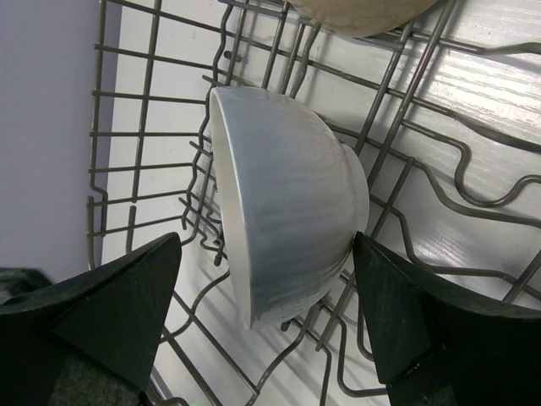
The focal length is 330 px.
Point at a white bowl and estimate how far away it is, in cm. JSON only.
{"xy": [293, 196], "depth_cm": 12.0}
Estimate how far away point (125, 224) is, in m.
0.458
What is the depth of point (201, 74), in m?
0.294
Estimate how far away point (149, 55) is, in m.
0.233
